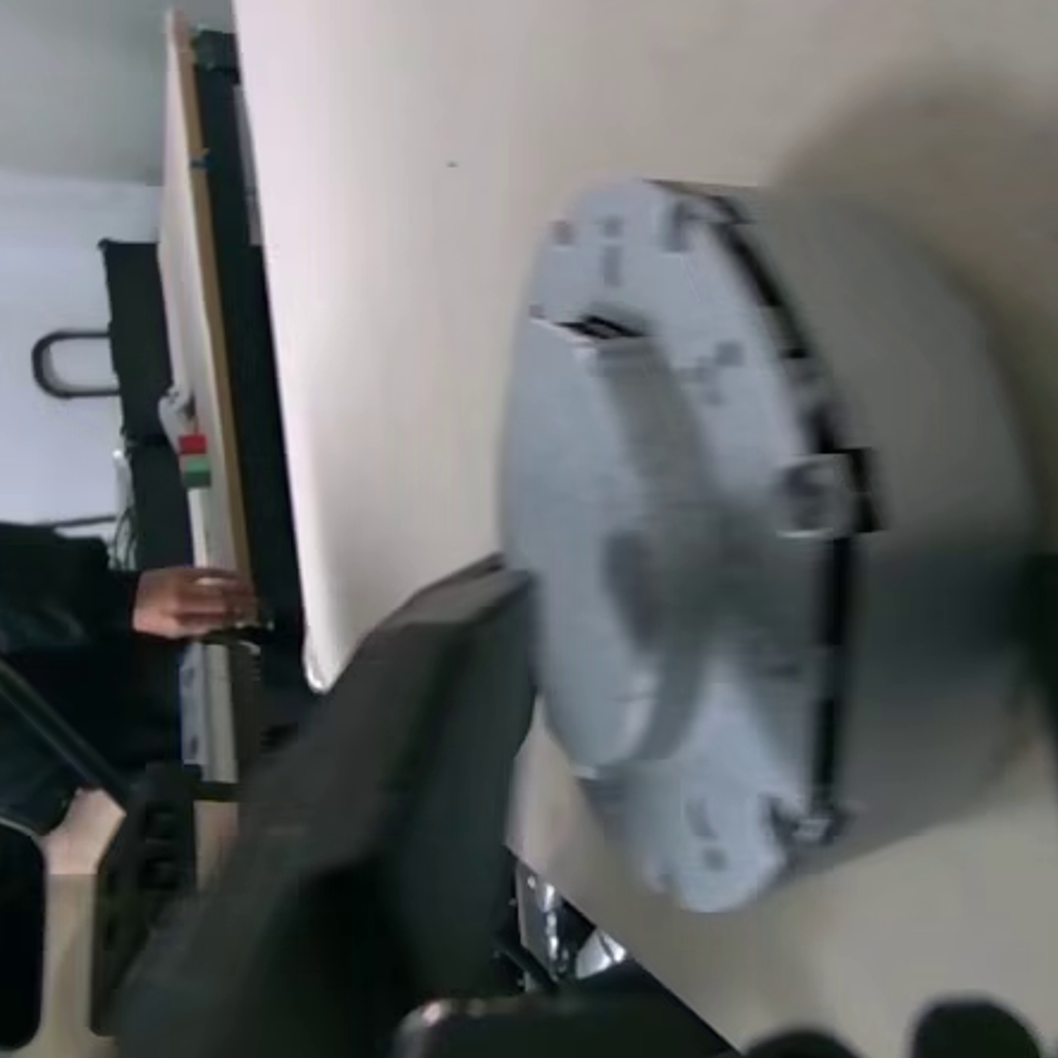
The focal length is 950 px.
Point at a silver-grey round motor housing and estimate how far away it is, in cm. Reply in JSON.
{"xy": [767, 493], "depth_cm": 8.6}
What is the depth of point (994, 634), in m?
0.09
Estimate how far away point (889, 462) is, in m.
0.09
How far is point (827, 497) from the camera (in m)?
0.08
